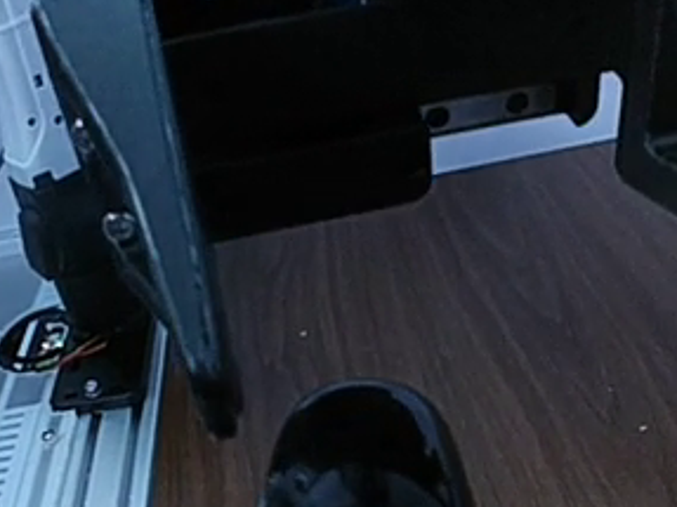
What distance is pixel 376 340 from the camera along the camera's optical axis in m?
0.545

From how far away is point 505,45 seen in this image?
0.536 ft

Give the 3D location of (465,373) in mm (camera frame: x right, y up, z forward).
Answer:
(80, -76, 497)

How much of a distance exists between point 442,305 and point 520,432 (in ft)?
0.453

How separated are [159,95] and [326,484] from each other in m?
0.064

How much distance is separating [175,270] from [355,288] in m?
0.502

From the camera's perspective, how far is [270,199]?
6.66 inches

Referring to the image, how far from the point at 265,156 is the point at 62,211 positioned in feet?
1.247

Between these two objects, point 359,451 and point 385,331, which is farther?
point 385,331

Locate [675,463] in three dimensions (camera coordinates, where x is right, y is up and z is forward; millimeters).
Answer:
(183, -116, 400)

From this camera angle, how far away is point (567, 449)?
1.399 ft

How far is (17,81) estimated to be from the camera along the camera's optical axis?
469 millimetres

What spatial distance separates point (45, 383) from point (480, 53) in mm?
484

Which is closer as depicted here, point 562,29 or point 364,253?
point 562,29

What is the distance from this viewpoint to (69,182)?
50.5cm

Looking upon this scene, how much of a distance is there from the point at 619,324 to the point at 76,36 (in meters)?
0.457

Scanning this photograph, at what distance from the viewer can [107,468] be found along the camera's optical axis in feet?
1.562

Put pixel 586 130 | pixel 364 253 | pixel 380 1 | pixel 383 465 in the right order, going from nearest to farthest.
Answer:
1. pixel 383 465
2. pixel 380 1
3. pixel 364 253
4. pixel 586 130

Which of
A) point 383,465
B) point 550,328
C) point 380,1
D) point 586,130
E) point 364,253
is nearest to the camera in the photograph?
point 383,465

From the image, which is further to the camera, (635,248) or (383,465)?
(635,248)

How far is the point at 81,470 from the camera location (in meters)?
0.475

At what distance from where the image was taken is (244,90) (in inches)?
6.23

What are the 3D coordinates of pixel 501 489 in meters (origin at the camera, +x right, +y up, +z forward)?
(0.087, -0.127, 0.413)
